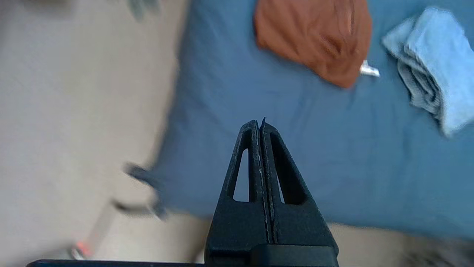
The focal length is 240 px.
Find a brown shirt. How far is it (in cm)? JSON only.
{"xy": [314, 37], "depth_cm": 48.8}
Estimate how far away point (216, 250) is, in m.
0.066
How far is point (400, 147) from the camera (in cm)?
57.8
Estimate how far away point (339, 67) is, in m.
0.518
